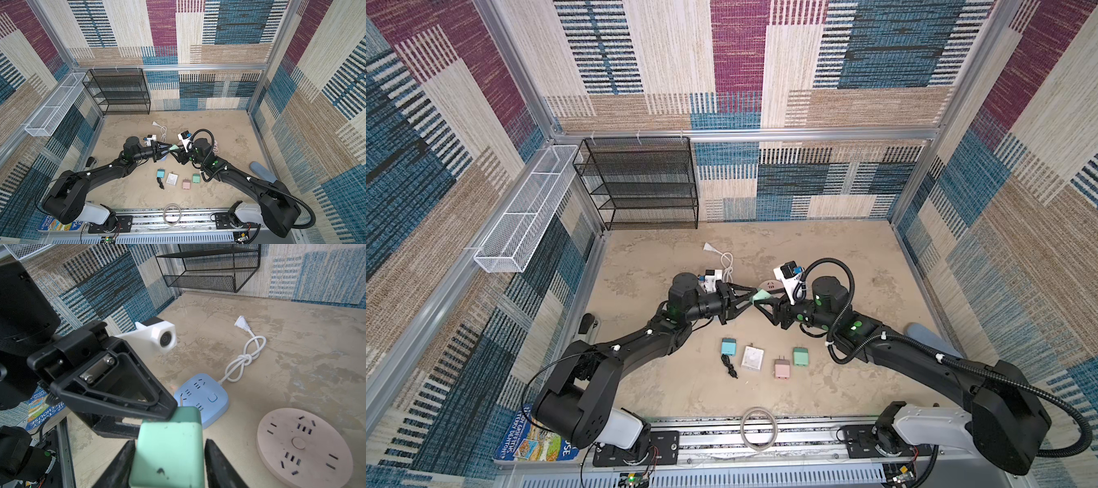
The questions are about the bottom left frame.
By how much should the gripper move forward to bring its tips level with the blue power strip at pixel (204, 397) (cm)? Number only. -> 17.6
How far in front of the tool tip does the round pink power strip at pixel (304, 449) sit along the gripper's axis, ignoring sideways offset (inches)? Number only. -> 2.6
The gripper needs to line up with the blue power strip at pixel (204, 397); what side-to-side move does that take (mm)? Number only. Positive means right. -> 69
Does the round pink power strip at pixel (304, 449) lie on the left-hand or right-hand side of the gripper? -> right
